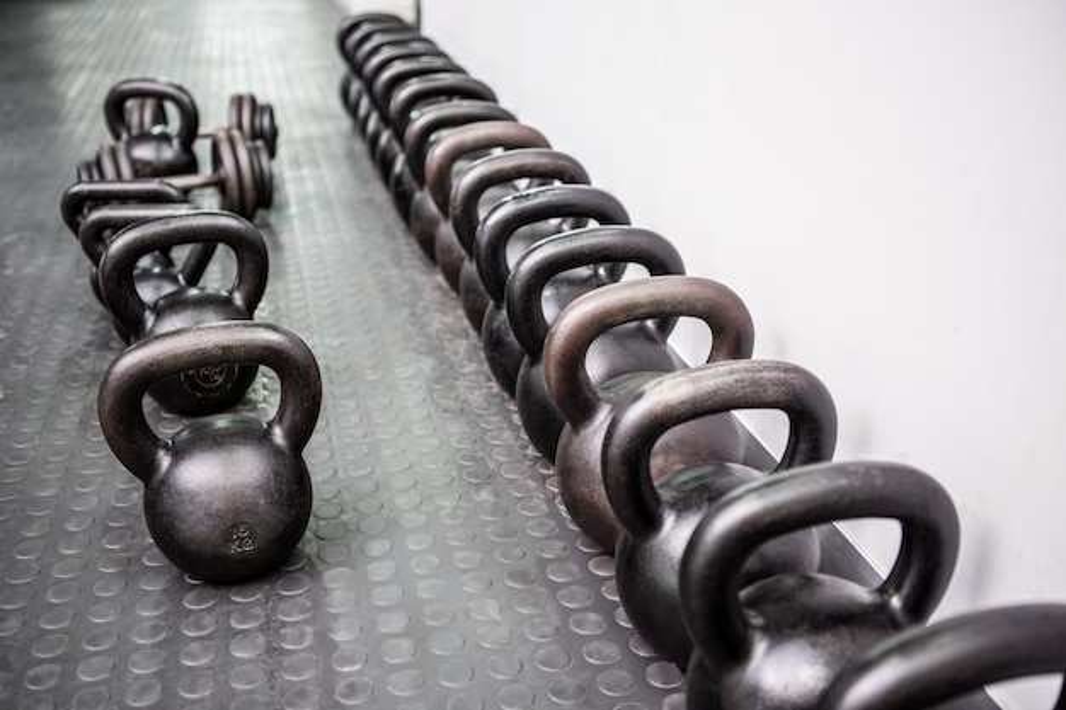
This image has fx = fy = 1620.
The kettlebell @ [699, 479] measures 0.20 metres across.
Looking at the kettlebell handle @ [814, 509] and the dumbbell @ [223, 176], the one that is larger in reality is the dumbbell.
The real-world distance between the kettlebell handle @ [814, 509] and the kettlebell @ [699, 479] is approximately 0.24 metres.
